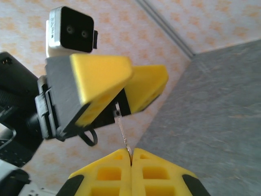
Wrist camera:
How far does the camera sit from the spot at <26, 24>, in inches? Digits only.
24.3

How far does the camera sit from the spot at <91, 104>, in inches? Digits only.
4.0

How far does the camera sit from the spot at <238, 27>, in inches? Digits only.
23.4

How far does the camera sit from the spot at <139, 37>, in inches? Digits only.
31.0

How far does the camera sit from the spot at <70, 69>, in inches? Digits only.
4.0

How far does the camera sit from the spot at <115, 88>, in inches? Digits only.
4.0

